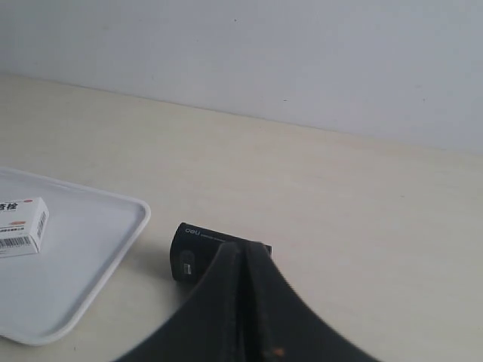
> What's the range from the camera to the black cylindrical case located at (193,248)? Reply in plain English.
That's 34.4 cm.
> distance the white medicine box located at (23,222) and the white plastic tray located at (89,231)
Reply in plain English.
approx 6.8 cm
